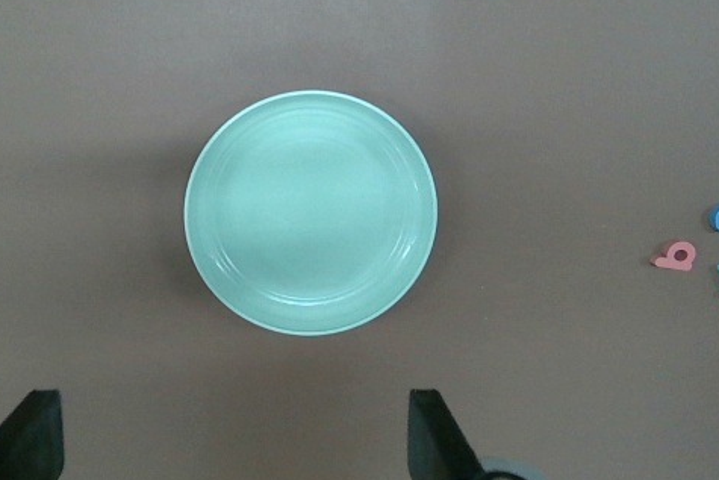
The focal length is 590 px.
end effector tip to the empty green plate seen at (309,212) distance (centimeters): 31.8
